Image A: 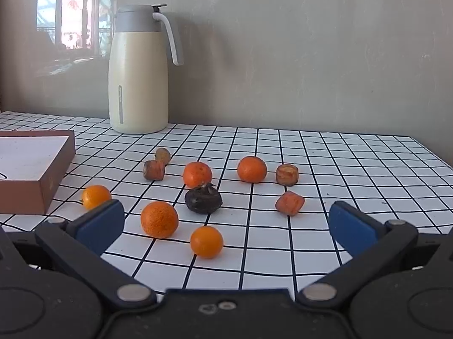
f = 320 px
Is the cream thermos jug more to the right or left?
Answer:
Left.
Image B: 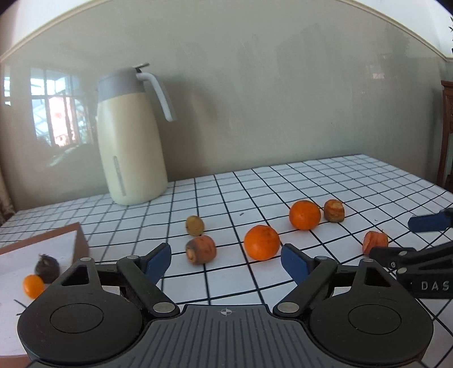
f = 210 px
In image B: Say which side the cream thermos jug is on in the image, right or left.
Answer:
Left.
